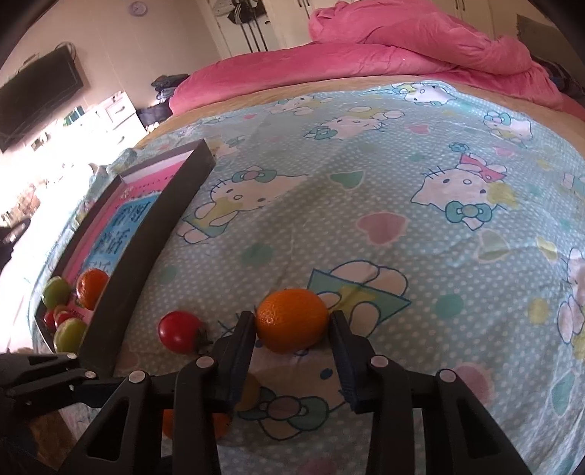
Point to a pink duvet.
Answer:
(410,45)

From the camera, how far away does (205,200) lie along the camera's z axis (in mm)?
231

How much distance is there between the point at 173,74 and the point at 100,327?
2699mm

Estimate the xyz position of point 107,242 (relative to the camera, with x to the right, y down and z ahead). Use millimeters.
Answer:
(-248, 0, 241)

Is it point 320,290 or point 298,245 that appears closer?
point 320,290

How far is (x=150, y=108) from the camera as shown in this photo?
133.9 centimetres

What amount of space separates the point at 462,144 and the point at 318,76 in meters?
0.48

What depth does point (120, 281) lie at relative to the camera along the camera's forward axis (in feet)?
0.51

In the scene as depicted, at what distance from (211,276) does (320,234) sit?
8.5 cm

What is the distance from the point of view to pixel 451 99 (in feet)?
0.88

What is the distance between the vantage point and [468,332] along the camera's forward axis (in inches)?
3.52

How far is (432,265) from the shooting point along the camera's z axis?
0.12 m

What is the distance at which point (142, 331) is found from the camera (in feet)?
0.48

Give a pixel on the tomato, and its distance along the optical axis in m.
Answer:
(180,332), 0.121 m

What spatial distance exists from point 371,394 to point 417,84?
43.6cm

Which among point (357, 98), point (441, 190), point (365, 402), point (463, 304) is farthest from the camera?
point (357, 98)

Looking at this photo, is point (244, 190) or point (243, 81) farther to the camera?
point (243, 81)

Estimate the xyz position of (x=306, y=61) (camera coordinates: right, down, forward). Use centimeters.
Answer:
(3.8, -49.8, 51.8)

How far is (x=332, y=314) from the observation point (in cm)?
10.8
